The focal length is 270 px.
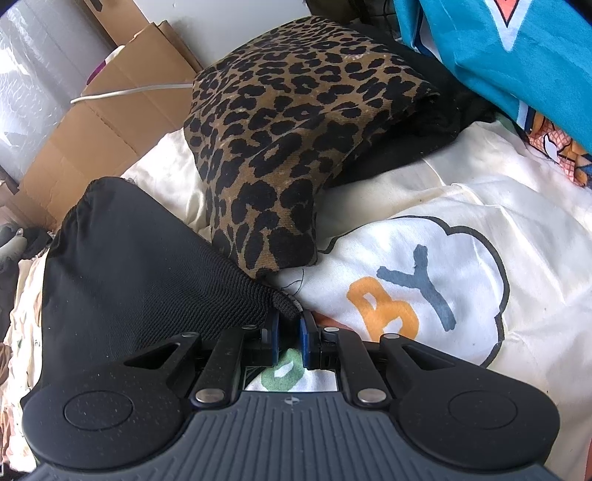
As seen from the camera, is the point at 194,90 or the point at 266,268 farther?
the point at 194,90

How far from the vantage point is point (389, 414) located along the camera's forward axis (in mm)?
49

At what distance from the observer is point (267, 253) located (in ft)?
0.506

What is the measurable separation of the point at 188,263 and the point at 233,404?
16.7 centimetres

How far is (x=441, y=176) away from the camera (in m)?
0.165

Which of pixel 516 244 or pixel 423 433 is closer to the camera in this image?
pixel 423 433

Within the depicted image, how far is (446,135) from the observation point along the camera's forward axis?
0.532ft

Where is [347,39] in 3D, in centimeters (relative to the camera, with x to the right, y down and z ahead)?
(5.7, -22.0, 22.1)

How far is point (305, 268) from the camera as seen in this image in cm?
16.4

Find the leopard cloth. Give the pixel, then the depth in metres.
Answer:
[288,140], 0.164 metres

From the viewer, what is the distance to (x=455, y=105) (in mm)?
167

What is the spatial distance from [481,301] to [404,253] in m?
0.053

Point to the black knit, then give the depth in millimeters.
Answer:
(137, 266), 239 millimeters

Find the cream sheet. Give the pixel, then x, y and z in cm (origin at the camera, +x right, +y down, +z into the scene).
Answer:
(481, 192), at (12.1, -3.7, 14.4)

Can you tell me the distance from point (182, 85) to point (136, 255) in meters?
0.314

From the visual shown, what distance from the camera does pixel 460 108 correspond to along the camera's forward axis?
0.167 m

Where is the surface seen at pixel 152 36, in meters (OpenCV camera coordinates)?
(-0.225, -0.340, 0.295)

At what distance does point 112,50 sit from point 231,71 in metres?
0.713

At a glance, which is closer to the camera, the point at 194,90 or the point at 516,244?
the point at 516,244

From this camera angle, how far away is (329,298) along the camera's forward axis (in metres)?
0.155
